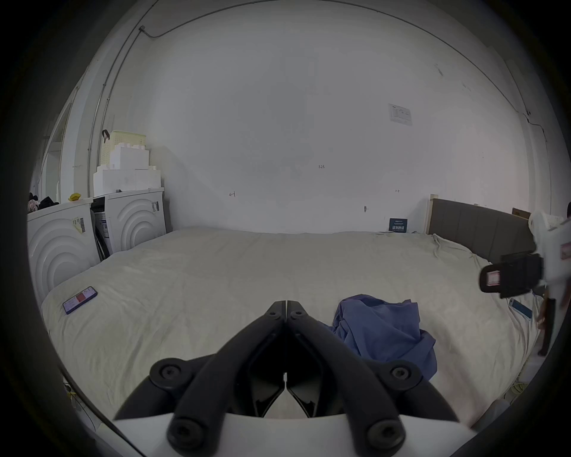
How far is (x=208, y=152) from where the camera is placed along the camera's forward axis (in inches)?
44.27

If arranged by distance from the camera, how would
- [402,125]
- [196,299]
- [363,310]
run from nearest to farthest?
[363,310]
[196,299]
[402,125]

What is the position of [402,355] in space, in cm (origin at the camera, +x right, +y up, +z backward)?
(19.9, -21.5, -18.6)

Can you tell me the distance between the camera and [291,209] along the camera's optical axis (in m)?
1.182

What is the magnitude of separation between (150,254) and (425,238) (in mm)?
1666

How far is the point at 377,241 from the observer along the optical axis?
92.8 centimetres

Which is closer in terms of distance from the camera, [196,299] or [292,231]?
[196,299]

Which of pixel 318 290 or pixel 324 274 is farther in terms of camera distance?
pixel 324 274

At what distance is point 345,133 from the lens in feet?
3.362

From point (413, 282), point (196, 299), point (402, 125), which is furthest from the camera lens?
point (402, 125)

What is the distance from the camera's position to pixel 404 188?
3.530 feet

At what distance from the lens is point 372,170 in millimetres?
1072

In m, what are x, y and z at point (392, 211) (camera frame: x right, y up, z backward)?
(0.817, 0.134, -1.128)

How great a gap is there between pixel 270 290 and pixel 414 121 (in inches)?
62.77

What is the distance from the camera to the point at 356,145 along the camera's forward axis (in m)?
1.040

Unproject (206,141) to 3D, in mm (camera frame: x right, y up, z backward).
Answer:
(-613, 682, -1101)

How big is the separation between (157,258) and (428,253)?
134.1cm

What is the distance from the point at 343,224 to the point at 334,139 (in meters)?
0.613

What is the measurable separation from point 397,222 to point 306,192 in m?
0.764

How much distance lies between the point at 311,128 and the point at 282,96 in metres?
0.340

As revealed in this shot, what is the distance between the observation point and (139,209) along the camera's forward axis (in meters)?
0.860

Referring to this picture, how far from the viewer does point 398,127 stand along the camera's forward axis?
0.963m

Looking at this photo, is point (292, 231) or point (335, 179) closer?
point (335, 179)
